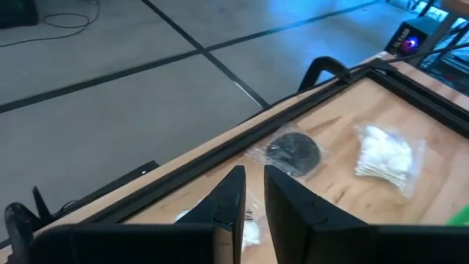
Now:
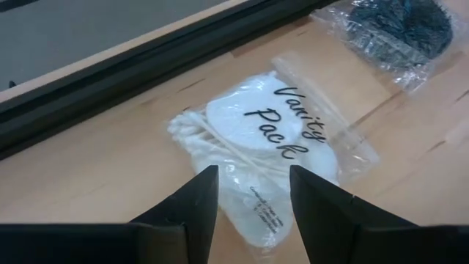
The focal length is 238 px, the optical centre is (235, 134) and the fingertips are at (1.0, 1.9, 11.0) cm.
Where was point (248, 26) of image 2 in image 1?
[213, 162]
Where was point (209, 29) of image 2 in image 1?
[196, 164]
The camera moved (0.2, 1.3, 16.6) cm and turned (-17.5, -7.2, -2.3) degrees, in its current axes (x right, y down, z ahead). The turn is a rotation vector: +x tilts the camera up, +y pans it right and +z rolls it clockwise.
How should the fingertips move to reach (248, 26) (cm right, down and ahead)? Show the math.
Same point in image 1: (213, 162)
Lens distortion: small
With the camera's turn undone = (213, 162) rotated by (17.5, 7.2, 2.3) degrees = (243, 88)
Parallax in y = 88 - 26 = 62 px
Pixels from centre = 88 - 134 = -46 px
Depth = (focal length * move down - pixels from centre * move ahead) / parallax = (238 * 1.3 - (-46) * 16.6) / 62 = (309.4 - (-763.6)) / 62 = 1073 / 62 = 17.3 cm
Right of the camera = (x - centre x) * depth / focal length = (248 - 235) * 17.3 / 238 = 0.9 cm
Down from the camera = (y - centre y) * depth / focal length = (26 - 134) * 17.3 / 238 = -7.9 cm
From the fingertips = (right, down, depth) - fingertips = (0.9, -7.9, 17.3) - (1.0, 1.9, 11.0) = (-0.1, -9.8, 6.3) cm
Would closing now pinch that exact spot? no
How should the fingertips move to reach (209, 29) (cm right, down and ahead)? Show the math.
Same point in image 1: (196, 164)
Lens distortion: small
With the camera's turn undone = (196, 164) rotated by (17.5, 7.2, 2.3) degrees = (227, 90)
Parallax in y = 90 - 29 = 61 px
Pixels from centre = 90 - 134 = -44 px
Depth = (focal length * move down - pixels from centre * move ahead) / parallax = (238 * 1.3 - (-44) * 16.6) / 61 = (309.4 - (-730.4)) / 61 = 1039.8 / 61 = 17.0 cm
Right of the camera = (x - centre x) * depth / focal length = (209 - 235) * 17.0 / 238 = -1.9 cm
Down from the camera = (y - centre y) * depth / focal length = (29 - 134) * 17.0 / 238 = -7.5 cm
From the fingertips = (right, down, depth) - fingertips = (-1.9, -7.5, 17.0) - (1.0, 1.9, 11.0) = (-2.9, -9.4, 6.0) cm
Would closing now pinch that exact spot? no
